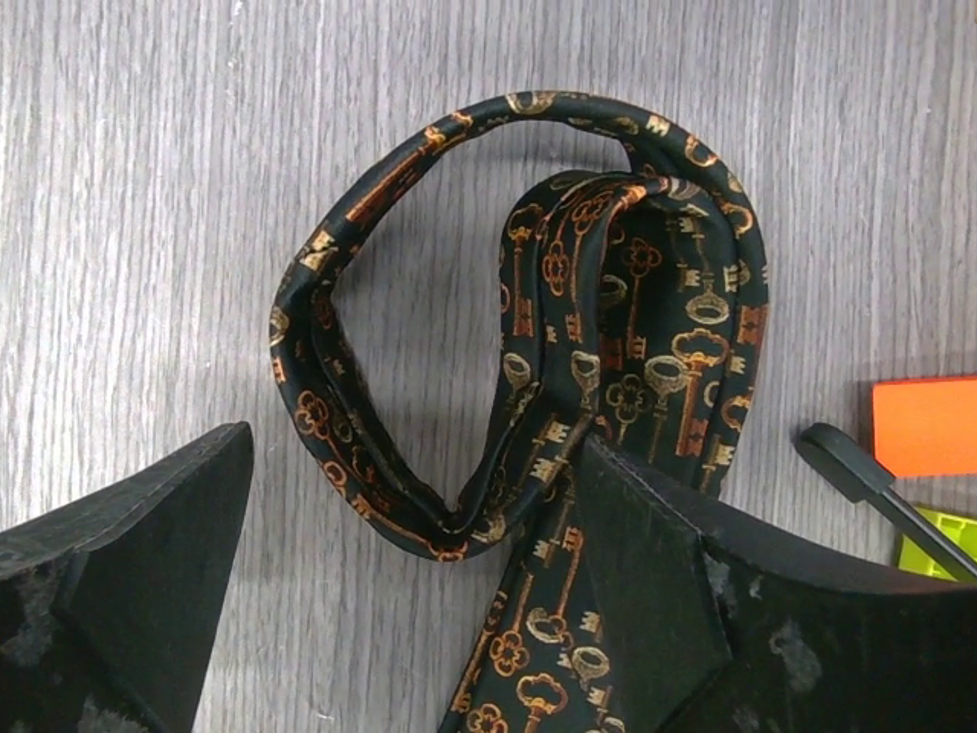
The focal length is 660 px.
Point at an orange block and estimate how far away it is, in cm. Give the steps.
Pixel: (967, 423)
Opposite edges: (967, 377), (971, 471)
Apparent size = sqrt((971 - 967)**2 + (471 - 377)**2) = 94 px
Real size ~ 2.4 cm
Depth = focal length * real size / apparent size = 660 * 2.4 / 94 = 16.9 cm
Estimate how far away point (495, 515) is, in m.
0.15
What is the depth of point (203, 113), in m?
0.17
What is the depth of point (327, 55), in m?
0.17
